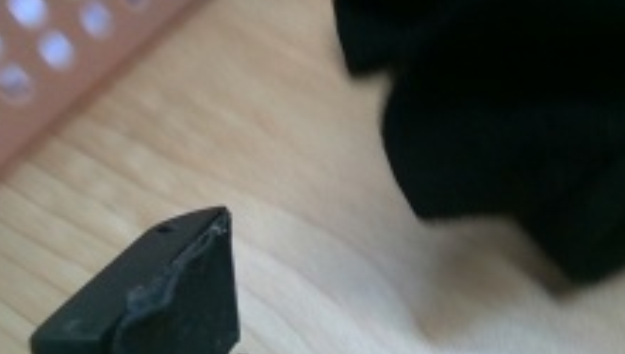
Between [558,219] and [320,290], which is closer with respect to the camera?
[558,219]

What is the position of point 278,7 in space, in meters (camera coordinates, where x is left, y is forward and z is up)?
(0.011, 0.225, 0.060)

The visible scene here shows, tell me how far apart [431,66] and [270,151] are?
7.8cm

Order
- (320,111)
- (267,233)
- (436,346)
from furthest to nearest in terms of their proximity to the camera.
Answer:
(320,111), (267,233), (436,346)

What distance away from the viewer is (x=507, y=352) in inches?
5.62

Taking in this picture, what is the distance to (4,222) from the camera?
19.2cm

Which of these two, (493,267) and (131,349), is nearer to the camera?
(131,349)

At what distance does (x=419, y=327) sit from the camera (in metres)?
0.151

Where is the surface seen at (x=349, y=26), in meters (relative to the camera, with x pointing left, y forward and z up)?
(-0.013, 0.202, 0.048)

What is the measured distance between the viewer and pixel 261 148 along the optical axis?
0.627 feet

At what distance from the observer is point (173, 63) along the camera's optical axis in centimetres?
21.6

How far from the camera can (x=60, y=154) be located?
0.663 feet

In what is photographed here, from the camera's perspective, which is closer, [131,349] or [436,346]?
[131,349]

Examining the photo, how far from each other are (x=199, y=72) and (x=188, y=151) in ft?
0.104

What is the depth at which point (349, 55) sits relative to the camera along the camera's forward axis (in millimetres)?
200

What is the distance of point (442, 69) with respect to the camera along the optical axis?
12.3 centimetres

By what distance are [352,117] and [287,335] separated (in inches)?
2.78

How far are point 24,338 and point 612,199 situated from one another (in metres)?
0.151

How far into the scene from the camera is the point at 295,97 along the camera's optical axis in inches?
7.87

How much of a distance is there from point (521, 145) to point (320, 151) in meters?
0.073

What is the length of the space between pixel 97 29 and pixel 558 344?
161 mm

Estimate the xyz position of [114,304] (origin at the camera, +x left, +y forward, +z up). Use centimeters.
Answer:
(2.1, 7.2, -1.4)

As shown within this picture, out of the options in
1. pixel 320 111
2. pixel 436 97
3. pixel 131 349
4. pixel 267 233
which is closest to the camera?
pixel 131 349
